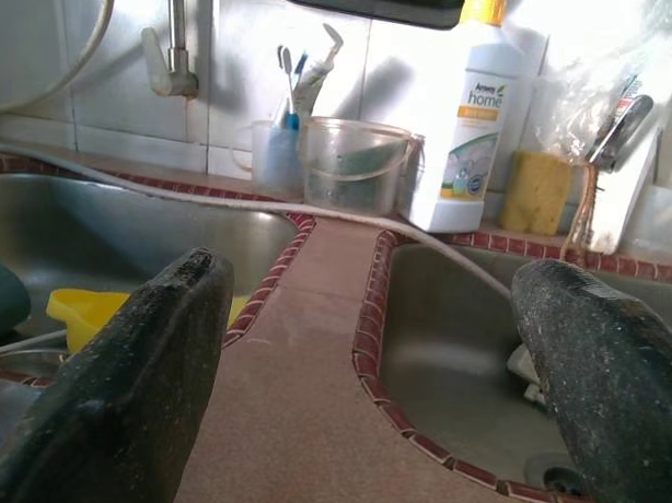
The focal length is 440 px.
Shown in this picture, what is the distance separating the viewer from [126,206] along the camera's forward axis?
516 millimetres

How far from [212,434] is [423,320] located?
1.127ft

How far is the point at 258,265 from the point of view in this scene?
0.508 m

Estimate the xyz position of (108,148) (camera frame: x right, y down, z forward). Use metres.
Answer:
(-0.307, -0.140, 0.593)

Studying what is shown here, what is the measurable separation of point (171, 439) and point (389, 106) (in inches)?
19.84

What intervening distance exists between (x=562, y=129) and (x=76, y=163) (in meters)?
0.543

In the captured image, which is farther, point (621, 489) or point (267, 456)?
point (267, 456)

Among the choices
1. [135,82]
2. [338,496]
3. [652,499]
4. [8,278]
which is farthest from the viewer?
[135,82]

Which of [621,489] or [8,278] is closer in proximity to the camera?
[621,489]

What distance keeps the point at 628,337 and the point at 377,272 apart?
0.292m

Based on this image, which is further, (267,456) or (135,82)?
(135,82)

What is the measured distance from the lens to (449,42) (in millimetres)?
412

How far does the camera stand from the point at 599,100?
0.413 meters

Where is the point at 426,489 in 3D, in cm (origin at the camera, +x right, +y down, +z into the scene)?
(3.5, 9.2, 16.9)

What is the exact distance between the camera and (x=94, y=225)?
531 millimetres

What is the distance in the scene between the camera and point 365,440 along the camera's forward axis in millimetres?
189

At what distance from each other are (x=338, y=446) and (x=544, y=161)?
41.2 centimetres

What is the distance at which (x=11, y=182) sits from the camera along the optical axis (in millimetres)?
515

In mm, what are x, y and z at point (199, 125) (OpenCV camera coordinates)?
(-175, -163, 564)

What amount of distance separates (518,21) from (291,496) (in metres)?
0.505

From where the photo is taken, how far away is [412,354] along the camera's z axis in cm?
49.4

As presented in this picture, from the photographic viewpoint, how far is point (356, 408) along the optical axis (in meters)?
0.206

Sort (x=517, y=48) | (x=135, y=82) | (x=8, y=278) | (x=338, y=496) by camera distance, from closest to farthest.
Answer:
(x=338, y=496), (x=517, y=48), (x=8, y=278), (x=135, y=82)
